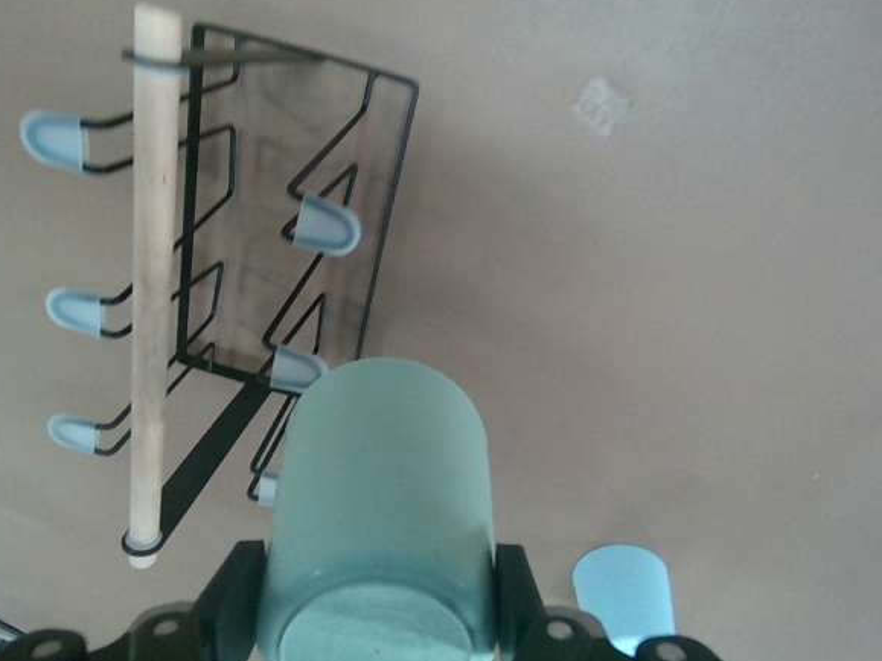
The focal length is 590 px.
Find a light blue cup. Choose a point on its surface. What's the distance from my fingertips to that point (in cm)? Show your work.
Where the fingertips would meet: pixel (383, 571), depth ≈ 16.4 cm
Light blue cup: pixel (377, 606), depth ≈ 12.6 cm
Ahead = object depth - fingertip depth = 12.6 - 16.4 = -3.8 cm
Right of the fingertips ≈ 0.1 cm
Down from the fingertips ≈ -0.6 cm
Total distance = sqrt(ahead^2 + right^2 + down^2) = sqrt((-3.8)^2 + 0.1^2 + (-0.6)^2) = 3.8 cm
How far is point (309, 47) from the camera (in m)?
0.34
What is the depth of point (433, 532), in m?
0.14
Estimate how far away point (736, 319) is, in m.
0.38
